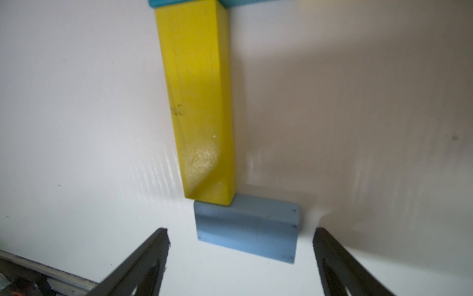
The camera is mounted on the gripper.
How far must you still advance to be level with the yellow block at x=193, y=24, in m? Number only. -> 0.023
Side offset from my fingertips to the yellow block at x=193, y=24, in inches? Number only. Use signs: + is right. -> -0.8
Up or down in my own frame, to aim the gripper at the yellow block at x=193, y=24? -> up
